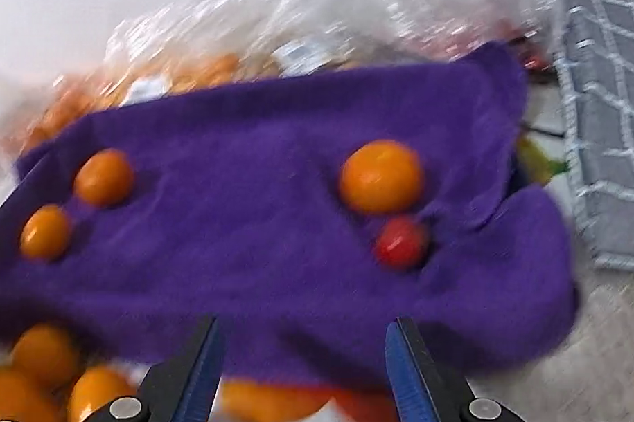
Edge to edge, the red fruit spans 2.2 cm.
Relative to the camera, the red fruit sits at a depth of 17.6 cm.
